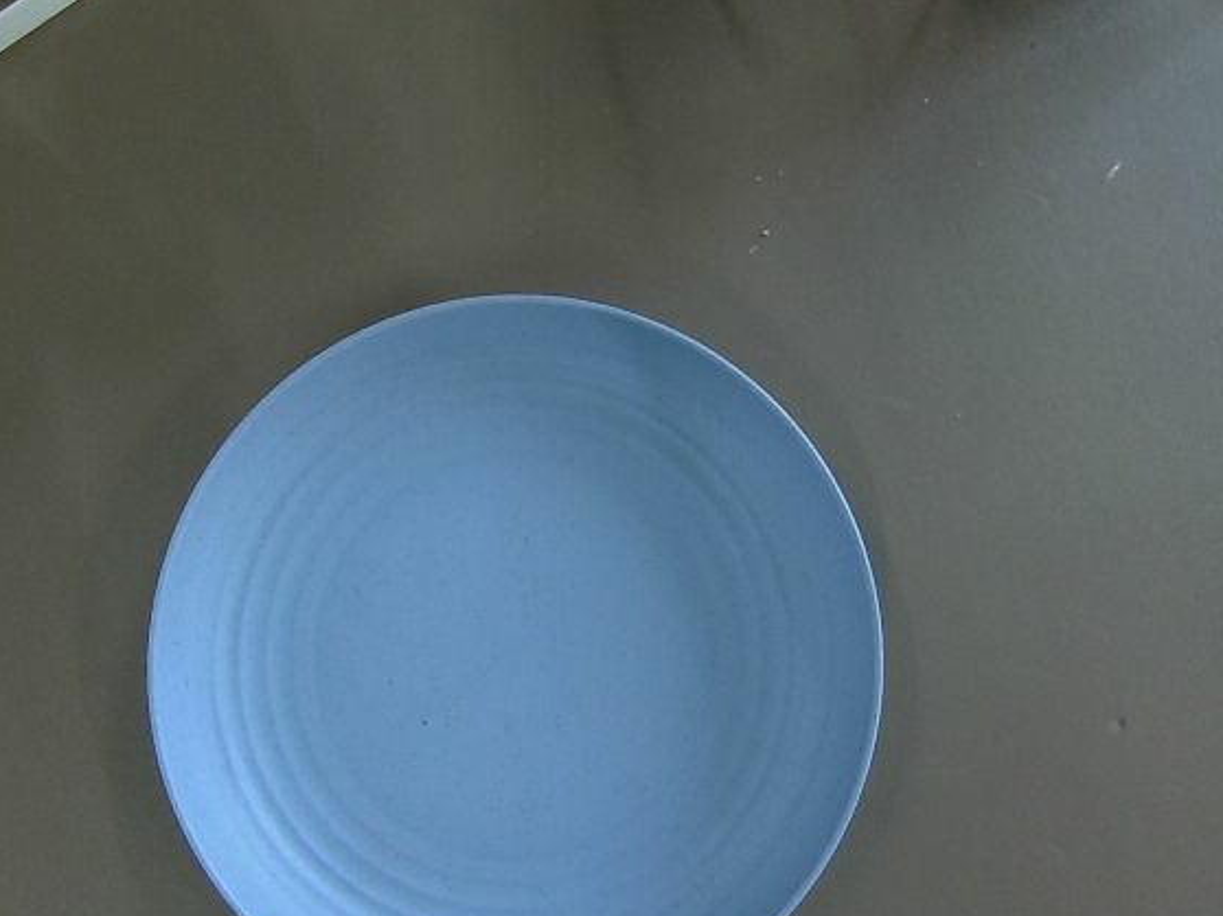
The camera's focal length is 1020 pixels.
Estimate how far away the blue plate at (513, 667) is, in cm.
32.5
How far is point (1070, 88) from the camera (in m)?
0.377
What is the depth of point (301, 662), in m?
0.330
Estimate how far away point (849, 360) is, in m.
0.361
